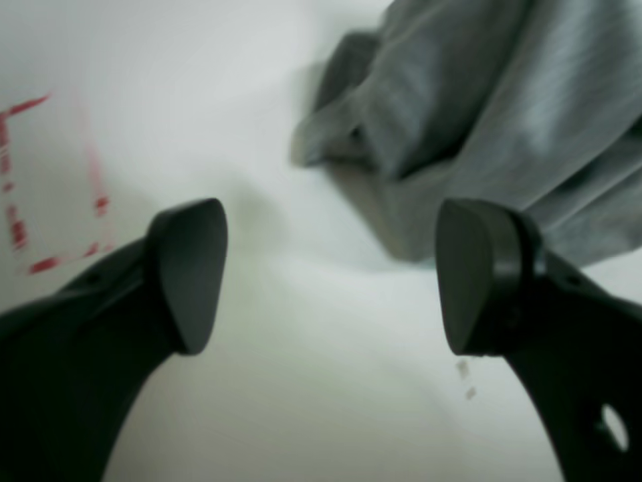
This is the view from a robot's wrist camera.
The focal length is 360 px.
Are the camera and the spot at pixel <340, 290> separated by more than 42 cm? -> No
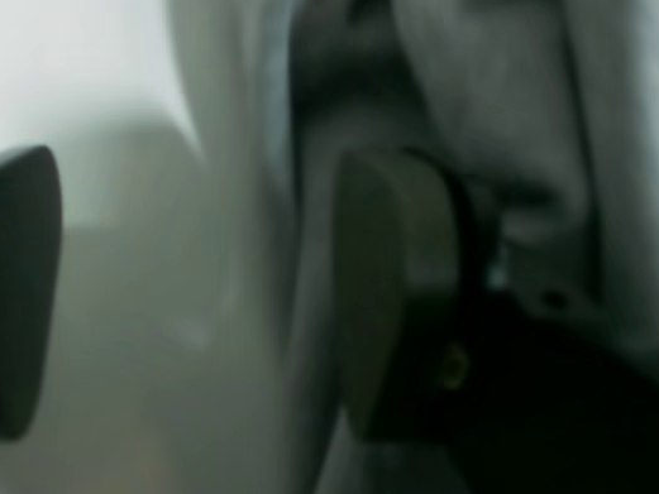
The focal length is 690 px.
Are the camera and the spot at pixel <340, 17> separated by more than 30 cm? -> No
